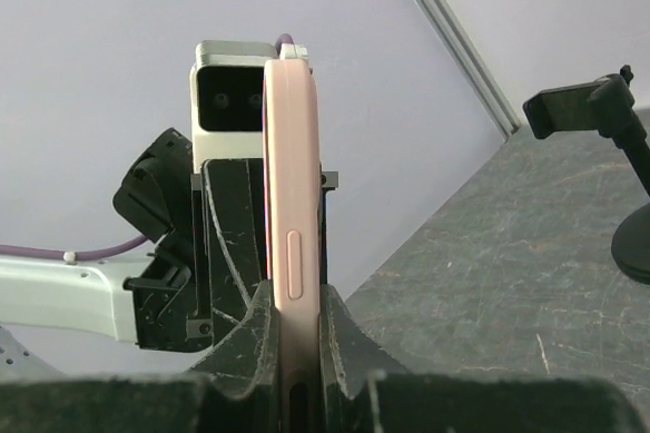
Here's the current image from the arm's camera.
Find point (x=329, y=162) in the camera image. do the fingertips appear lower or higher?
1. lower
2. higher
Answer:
1
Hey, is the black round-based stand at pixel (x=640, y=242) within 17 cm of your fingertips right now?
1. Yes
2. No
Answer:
2
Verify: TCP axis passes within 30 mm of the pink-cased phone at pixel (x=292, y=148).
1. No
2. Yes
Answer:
1
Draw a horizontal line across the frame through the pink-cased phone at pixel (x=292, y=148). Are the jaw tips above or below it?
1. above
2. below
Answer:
2
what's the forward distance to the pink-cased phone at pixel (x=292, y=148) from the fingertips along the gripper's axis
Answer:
0.2 in.
